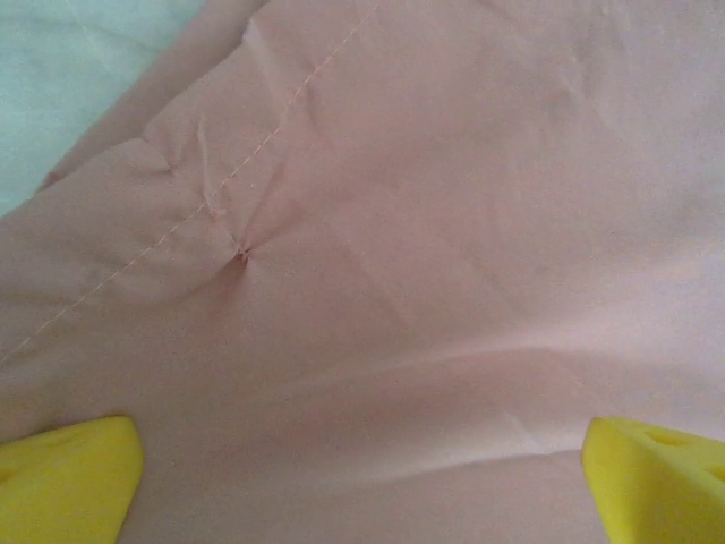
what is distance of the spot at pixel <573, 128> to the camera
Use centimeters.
That's 16.6 cm.

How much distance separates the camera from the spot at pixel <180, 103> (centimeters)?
Somewhere near 10.1 cm.

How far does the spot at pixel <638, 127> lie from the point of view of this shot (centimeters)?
Roughly 18.8 cm.

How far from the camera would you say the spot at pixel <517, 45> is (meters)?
It's about 0.154 m away.

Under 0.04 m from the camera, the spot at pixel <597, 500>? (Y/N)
N.

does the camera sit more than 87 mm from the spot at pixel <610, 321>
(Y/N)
Y.

